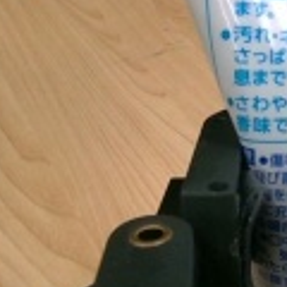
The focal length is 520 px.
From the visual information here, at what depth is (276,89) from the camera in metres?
0.077

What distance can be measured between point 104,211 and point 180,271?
284 mm

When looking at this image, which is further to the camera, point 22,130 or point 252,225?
point 22,130

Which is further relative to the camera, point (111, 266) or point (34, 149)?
point (34, 149)

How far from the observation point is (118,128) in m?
0.392

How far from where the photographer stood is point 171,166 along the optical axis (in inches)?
14.31

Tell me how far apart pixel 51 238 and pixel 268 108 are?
0.905ft

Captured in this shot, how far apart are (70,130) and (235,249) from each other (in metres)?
0.327

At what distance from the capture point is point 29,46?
465 millimetres

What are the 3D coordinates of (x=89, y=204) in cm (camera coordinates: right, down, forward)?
(-3.1, 3.8, 35.0)

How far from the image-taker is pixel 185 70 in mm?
428

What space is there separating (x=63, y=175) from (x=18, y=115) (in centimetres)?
7.0

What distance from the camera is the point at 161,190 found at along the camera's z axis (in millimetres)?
350

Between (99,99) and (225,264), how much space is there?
1.131 feet

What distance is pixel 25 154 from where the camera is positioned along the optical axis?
0.385 m

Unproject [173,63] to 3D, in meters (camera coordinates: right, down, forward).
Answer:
(0.025, -0.066, 0.435)

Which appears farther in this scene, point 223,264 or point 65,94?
point 65,94

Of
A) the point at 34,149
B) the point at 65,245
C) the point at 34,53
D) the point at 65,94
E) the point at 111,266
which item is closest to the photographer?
the point at 111,266

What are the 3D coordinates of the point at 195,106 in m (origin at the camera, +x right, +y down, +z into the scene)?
(0.040, -0.028, 0.399)

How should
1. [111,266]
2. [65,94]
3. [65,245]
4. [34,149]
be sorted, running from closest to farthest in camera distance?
1. [111,266]
2. [65,245]
3. [34,149]
4. [65,94]

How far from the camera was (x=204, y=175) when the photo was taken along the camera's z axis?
0.079 meters

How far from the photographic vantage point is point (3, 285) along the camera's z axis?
1.052 ft
